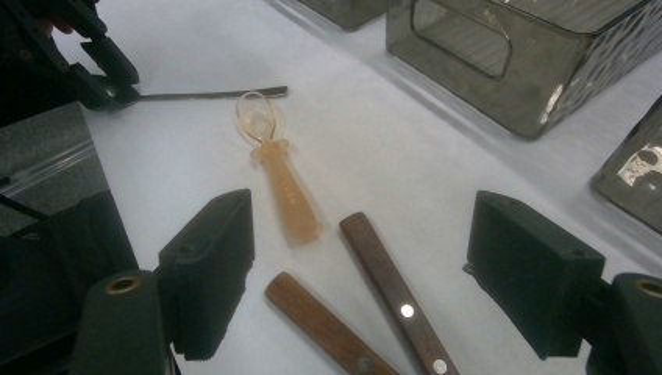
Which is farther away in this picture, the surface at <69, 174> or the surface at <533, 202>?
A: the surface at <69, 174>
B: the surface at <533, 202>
A: the surface at <69, 174>
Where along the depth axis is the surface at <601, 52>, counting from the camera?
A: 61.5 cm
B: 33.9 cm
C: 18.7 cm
C: 18.7 cm
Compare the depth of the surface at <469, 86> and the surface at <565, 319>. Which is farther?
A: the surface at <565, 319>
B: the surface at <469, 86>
B: the surface at <469, 86>
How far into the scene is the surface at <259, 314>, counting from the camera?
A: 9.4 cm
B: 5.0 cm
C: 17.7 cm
C: 17.7 cm
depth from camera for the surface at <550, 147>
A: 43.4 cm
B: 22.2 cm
B: 22.2 cm
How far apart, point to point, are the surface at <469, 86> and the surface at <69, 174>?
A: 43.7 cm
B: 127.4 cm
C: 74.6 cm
B: 127.4 cm
